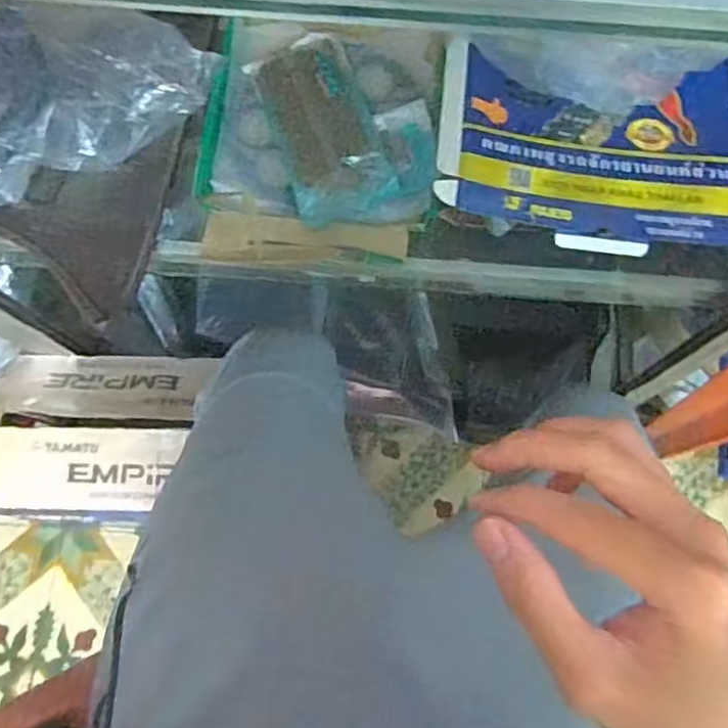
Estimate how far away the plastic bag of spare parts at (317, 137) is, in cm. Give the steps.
Edge pixels: (201, 140), (436, 140)
Real size ≈ 23.5 cm
Size in pixels = 436 - 201 = 235 px
Focal length ≈ 710 px
Depth = focal length · real size / size in pixels = 710 · 23.5 / 235 = 71.0 cm
